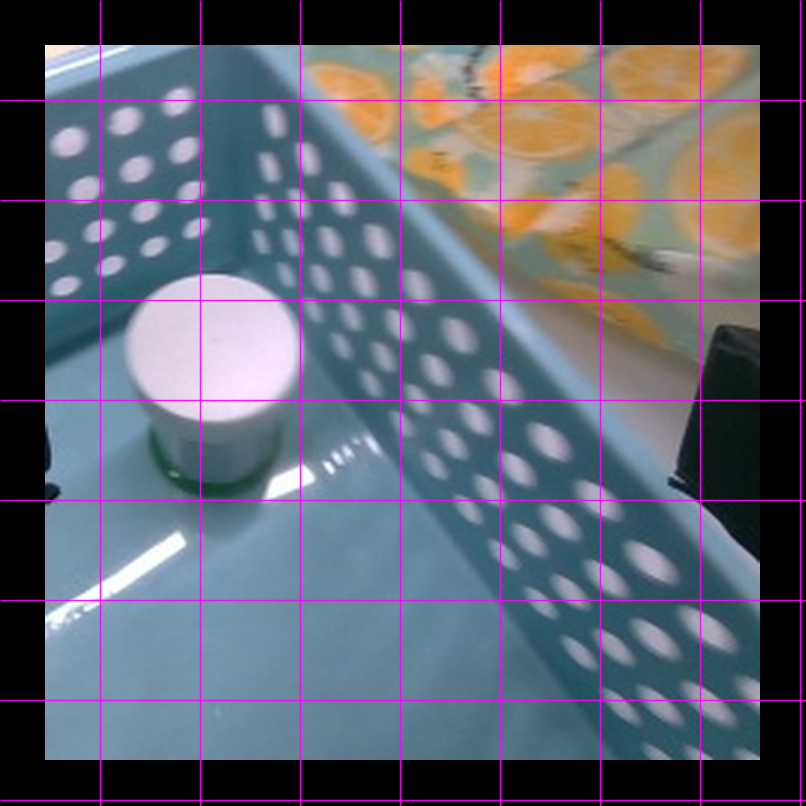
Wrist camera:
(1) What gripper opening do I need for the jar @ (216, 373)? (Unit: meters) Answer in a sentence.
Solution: The real-world width of the jar @ (216, 373) is close to 0.037 metres.
